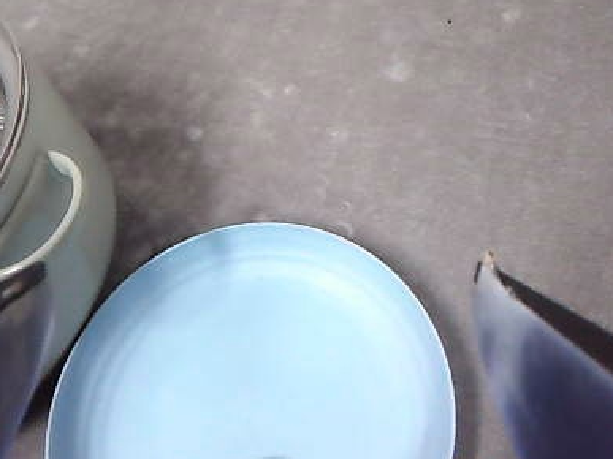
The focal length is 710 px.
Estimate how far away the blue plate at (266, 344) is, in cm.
36.1
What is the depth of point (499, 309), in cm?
11.7
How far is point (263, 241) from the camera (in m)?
0.403
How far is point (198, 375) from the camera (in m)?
0.382
